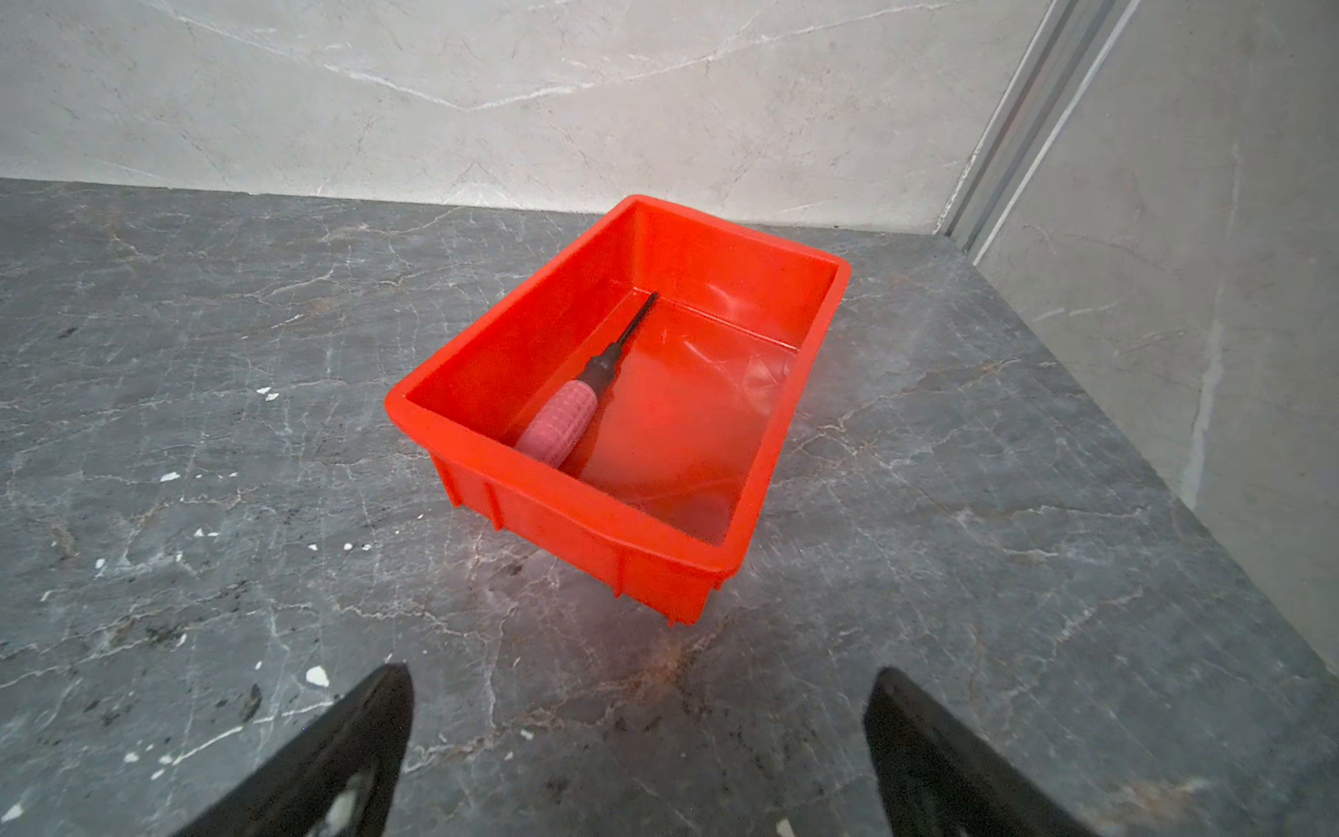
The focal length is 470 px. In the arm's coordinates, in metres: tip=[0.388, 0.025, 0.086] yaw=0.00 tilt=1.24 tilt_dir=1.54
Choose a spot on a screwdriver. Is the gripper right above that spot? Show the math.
Screwdriver: at (572, 405)
Going straight down, the gripper lands at: (625, 766)
Offset right in the picture: about -0.028 m
Offset up in the picture: about 0.126 m
Picture right, in the arm's axes = (cos(yaw), sin(yaw)) = (cos(0.00), sin(0.00)) = (1.000, 0.000)
Picture up, in the arm's axes = (-sin(yaw), cos(yaw)) = (0.000, 1.000)
Move = offset right * picture right + offset up * picture up = -0.028 * (1.000, 0.000) + 0.126 * (0.000, 1.000) = (-0.028, 0.126) m
Goal = tip + move = (0.388, 0.025) + (-0.028, 0.126) = (0.360, 0.151) m
Length of the move = sqrt((-0.028)^2 + 0.126^2) = 0.129 m
Lined up (within 0.02 m)? 0.129 >= 0.02, so no
